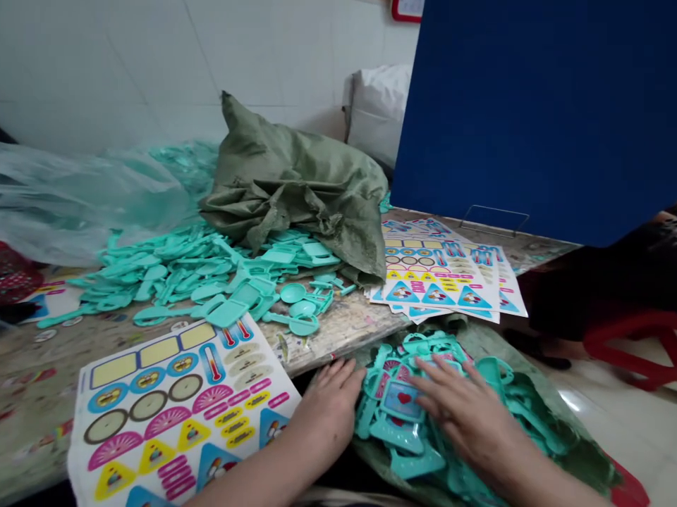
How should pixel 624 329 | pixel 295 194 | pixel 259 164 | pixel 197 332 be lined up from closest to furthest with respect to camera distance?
pixel 197 332
pixel 295 194
pixel 259 164
pixel 624 329

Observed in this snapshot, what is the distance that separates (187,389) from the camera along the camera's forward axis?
283 millimetres

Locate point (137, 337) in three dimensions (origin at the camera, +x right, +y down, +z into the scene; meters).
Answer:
(-0.306, 0.172, 0.353)

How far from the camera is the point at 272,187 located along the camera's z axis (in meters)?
0.55

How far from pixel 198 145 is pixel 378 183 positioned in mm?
618

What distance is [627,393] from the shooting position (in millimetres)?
744

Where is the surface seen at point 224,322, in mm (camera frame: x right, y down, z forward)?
(-178, 146, 357)

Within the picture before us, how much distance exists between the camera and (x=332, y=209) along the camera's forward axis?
705 millimetres

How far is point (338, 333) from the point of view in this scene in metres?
0.35

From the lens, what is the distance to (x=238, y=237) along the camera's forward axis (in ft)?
1.71

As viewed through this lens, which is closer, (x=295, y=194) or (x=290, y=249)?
(x=290, y=249)

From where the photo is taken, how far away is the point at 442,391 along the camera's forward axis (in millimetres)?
212

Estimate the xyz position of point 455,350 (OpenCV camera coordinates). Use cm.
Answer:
(19.2, 21.1, 33.9)

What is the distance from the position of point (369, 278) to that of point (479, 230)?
43.4 cm

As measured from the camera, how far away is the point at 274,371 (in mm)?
297

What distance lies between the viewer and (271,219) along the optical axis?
0.45 meters

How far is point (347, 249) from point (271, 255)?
6.13 inches

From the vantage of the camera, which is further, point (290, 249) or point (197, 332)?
point (290, 249)

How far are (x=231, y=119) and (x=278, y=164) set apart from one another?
24.1 centimetres

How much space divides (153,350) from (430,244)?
0.59 meters

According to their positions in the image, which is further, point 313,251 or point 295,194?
point 295,194

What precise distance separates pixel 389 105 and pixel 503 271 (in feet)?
2.71

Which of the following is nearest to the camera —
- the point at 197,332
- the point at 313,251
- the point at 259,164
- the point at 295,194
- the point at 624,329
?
the point at 197,332
